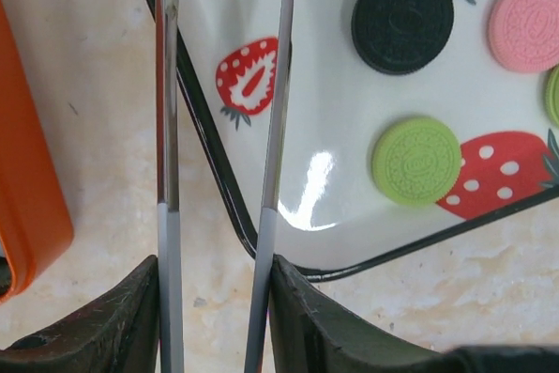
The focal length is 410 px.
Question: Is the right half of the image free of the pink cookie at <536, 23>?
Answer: No

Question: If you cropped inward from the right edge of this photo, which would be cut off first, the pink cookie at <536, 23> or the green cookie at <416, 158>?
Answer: The pink cookie

